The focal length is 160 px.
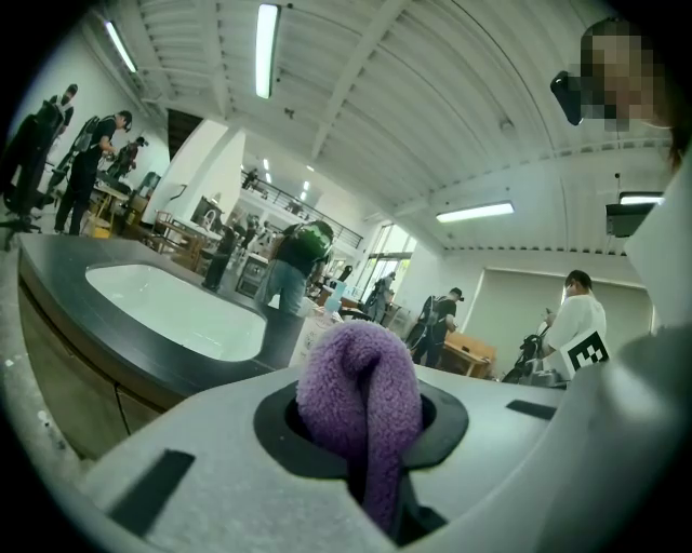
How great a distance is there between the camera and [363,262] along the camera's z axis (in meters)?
5.692

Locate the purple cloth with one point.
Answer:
(361,388)

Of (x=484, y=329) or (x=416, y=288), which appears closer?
(x=484, y=329)

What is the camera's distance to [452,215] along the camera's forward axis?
220.9 cm

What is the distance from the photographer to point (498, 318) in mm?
2587

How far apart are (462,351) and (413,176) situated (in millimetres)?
2970

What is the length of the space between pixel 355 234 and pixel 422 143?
4129 mm

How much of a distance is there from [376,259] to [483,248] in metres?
3.197

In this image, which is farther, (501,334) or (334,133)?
(501,334)

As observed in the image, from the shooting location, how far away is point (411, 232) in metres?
3.585

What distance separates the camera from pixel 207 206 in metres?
2.400

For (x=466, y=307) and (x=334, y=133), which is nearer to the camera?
(x=334, y=133)

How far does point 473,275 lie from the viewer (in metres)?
3.273

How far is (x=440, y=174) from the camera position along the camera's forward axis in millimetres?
1990

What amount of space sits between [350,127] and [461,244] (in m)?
3.470

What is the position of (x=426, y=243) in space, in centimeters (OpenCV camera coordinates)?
(183.4, -81.2, 380.1)

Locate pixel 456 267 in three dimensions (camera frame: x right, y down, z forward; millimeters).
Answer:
(2607, -225, 3682)

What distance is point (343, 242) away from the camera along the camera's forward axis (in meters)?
5.504
